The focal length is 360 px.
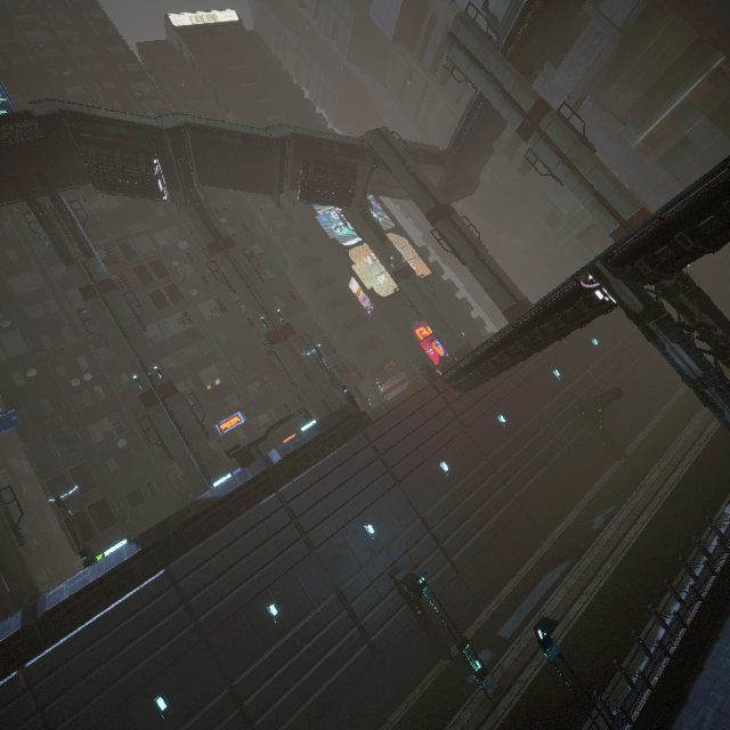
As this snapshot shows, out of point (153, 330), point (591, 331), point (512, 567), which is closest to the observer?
point (512, 567)

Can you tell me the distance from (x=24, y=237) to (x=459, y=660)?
4587 cm

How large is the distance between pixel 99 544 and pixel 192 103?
49.7 m

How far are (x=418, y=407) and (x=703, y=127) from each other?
95.4ft

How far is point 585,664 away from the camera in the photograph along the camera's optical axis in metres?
13.7

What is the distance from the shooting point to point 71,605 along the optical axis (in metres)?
16.6

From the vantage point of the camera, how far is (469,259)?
83.8 feet

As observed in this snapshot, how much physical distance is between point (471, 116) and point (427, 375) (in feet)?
66.5

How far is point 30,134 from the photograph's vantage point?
22.3 m

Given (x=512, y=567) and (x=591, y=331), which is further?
(x=591, y=331)

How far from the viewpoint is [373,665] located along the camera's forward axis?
722 inches

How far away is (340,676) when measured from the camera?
1766cm

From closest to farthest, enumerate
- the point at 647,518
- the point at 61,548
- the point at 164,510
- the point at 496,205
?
the point at 647,518
the point at 164,510
the point at 61,548
the point at 496,205

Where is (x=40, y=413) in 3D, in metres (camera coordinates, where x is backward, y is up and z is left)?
(-26.75, -3.55, 23.78)

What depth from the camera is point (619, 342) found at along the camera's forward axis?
30766 millimetres

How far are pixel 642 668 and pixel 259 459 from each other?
18582 mm

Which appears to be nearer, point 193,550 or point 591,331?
point 193,550

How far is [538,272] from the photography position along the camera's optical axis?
56000 millimetres

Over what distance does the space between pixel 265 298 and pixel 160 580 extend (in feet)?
63.3

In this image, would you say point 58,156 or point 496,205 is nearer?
point 58,156

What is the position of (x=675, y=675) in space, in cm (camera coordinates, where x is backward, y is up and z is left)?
(-1113, -948, -948)

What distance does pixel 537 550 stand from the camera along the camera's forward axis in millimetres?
22422

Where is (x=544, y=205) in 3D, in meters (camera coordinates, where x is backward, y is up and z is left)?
(-42.25, 18.42, -20.79)
